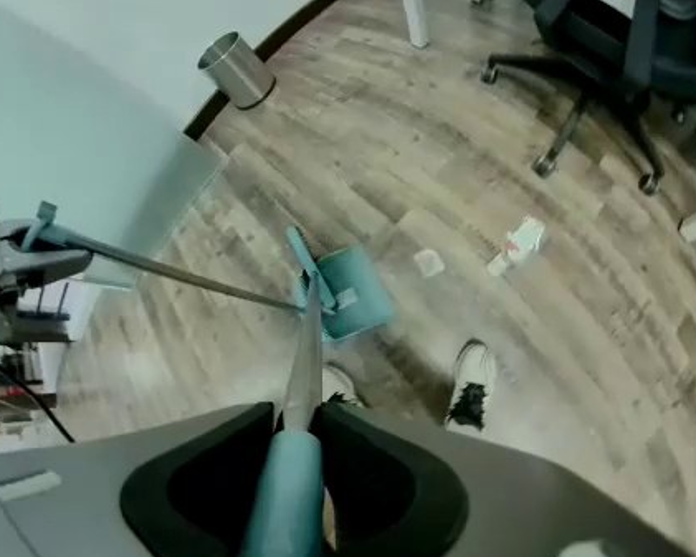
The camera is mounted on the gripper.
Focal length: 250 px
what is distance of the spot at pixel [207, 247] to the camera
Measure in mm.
938

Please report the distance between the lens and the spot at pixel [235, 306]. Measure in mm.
848

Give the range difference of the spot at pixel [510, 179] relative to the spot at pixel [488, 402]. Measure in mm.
127

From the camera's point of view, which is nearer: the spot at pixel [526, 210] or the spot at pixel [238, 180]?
spot at pixel [526, 210]

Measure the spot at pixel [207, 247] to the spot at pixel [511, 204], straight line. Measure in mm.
1095

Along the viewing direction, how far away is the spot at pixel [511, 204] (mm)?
649

